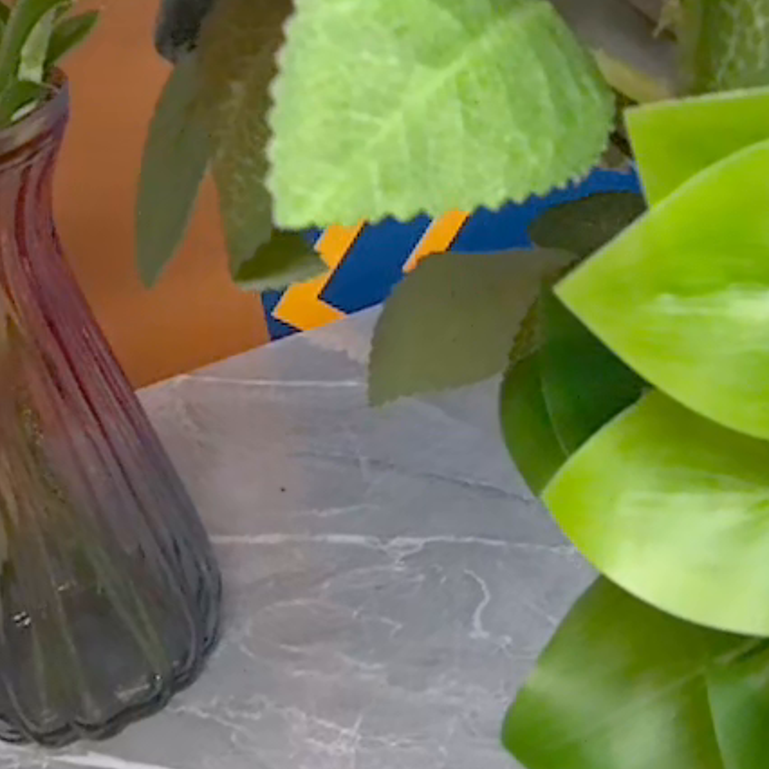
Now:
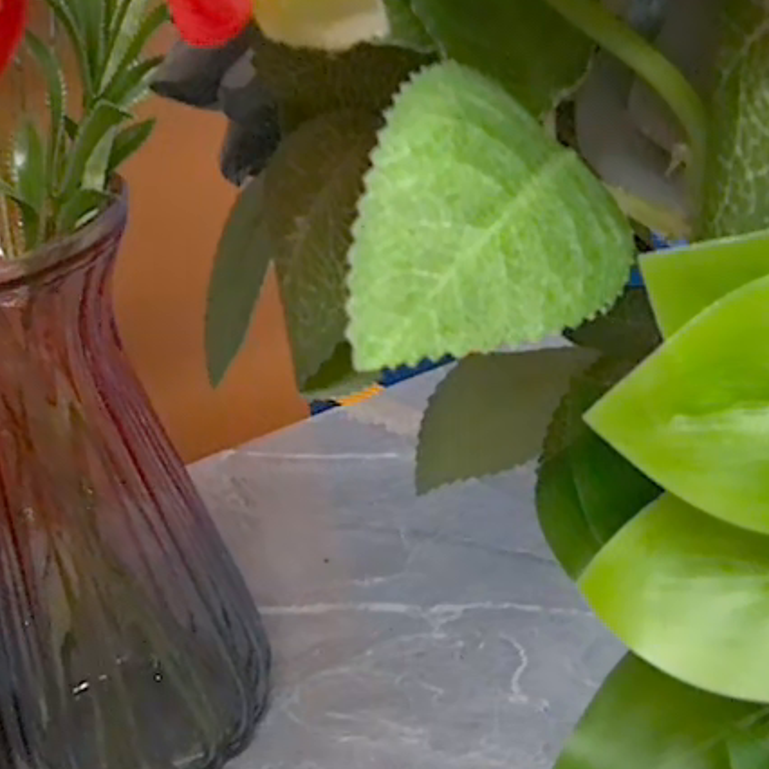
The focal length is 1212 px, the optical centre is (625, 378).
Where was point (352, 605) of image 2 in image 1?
[309, 536]
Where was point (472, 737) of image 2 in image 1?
[430, 673]
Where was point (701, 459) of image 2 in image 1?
[688, 347]
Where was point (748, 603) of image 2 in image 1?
[734, 524]
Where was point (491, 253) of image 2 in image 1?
[445, 100]
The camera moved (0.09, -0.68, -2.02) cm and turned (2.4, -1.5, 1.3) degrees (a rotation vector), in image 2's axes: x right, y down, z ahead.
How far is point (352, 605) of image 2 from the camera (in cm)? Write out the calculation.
Same point in image 1: (309, 536)
Lens distortion: small, but non-square pixels can throw off triangulation
Depth ≈ 55.7 cm
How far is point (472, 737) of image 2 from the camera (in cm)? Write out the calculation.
Same point in image 1: (430, 673)
Lens distortion: small, but non-square pixels can throw off triangulation
Depth ≈ 48.3 cm
